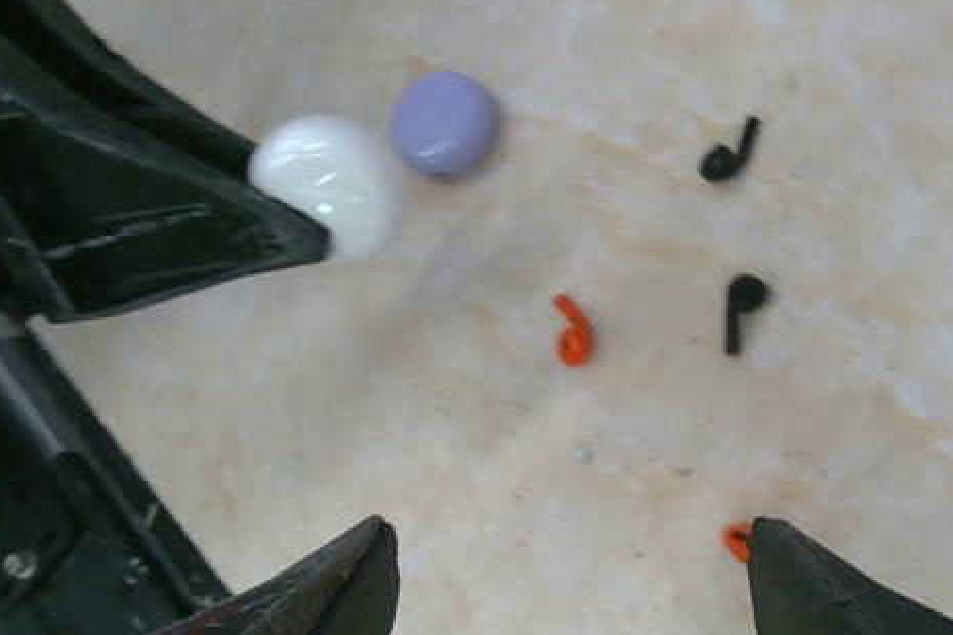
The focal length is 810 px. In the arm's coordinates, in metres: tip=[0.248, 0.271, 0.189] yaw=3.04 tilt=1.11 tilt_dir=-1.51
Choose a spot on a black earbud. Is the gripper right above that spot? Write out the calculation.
Black earbud: at (718, 164)
Spot straight below the gripper: (717, 566)
Error right in the image ≈ 0.007 m
Error up in the image ≈ 0.162 m
Image right, in the arm's axes = (cos(yaw), sin(yaw)) = (cos(3.04), sin(3.04)) = (-0.995, 0.101)
Image up, in the arm's axes = (-sin(yaw), cos(yaw)) = (-0.101, -0.995)
Move = error right · image right + error up · image up = 0.007 · (-0.995, 0.101) + 0.162 · (-0.101, -0.995) = (-0.023, -0.160) m
Goal = tip + move = (0.248, 0.271) + (-0.023, -0.160) = (0.225, 0.111) m
Length of the move = √((-0.023)² + (-0.160)²) = 0.162 m
Lined up (within 0.02 m)? 0.162 ≥ 0.02, so no
